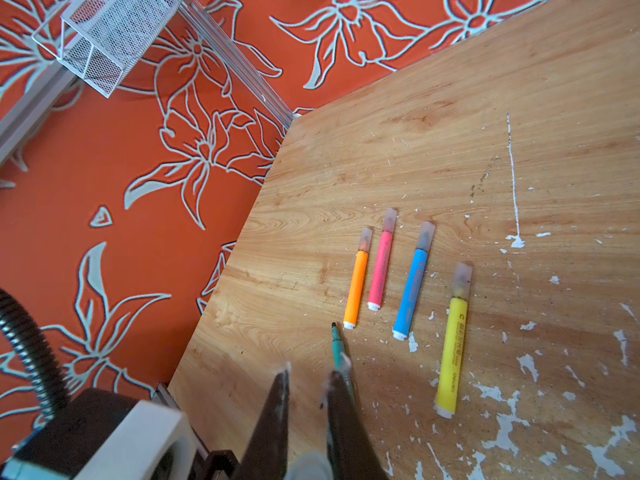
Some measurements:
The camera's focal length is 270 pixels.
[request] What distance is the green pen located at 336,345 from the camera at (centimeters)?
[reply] roughly 33.8 cm
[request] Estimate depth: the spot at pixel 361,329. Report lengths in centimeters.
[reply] roughly 34.0 cm
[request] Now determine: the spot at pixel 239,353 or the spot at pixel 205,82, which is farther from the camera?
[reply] the spot at pixel 205,82
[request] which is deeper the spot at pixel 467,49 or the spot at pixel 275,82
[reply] the spot at pixel 275,82
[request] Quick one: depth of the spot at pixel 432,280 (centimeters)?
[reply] roughly 31.1 cm
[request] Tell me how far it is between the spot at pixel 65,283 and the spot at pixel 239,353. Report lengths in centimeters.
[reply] roughly 34.3 cm
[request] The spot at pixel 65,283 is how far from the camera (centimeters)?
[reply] roughly 47.4 cm
